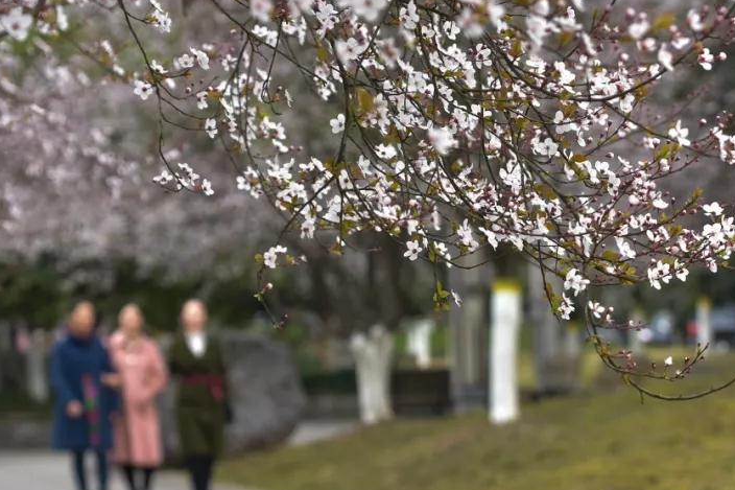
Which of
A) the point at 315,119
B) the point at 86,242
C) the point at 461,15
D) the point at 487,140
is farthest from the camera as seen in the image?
the point at 86,242

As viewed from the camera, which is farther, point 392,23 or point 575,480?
point 575,480

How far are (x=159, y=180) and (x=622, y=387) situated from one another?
16.0 meters

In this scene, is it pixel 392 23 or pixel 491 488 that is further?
pixel 491 488

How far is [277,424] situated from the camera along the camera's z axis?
21862mm

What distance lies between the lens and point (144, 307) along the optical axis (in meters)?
31.4

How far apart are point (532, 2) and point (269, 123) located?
1.75 meters

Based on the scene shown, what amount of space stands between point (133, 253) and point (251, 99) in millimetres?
22611

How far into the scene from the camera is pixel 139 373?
15.5 meters

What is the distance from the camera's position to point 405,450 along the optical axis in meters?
17.9

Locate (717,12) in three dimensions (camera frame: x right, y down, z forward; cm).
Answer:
(90, -60, 443)

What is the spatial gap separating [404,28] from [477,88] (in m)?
0.40

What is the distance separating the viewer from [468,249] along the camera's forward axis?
5.22m

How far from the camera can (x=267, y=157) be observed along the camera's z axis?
5701mm

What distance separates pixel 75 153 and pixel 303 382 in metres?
23.0

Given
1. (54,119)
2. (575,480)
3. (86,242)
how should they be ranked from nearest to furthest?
1. (54,119)
2. (575,480)
3. (86,242)

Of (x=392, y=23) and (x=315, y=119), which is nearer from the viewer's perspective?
(x=392, y=23)

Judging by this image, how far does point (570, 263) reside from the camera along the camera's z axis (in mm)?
5136

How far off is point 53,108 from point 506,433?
6044 millimetres

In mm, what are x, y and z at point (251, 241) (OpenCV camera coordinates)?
(-1780, -47, 26164)

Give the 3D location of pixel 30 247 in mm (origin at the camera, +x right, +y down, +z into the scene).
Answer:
(-5550, 36, 28086)

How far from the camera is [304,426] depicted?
103ft

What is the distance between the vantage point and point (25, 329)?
1387 inches
